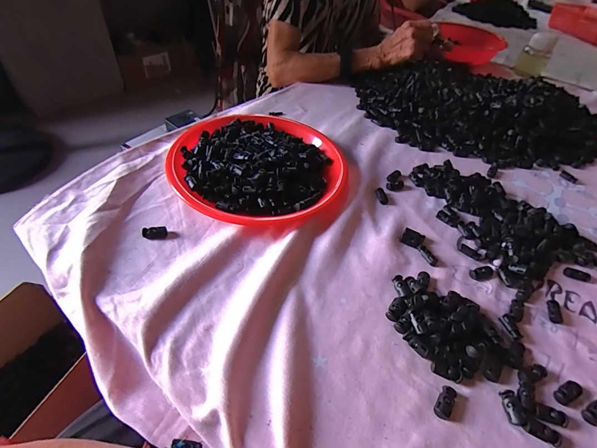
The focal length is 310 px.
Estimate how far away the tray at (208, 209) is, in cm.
48.2
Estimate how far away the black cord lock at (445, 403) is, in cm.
28.3
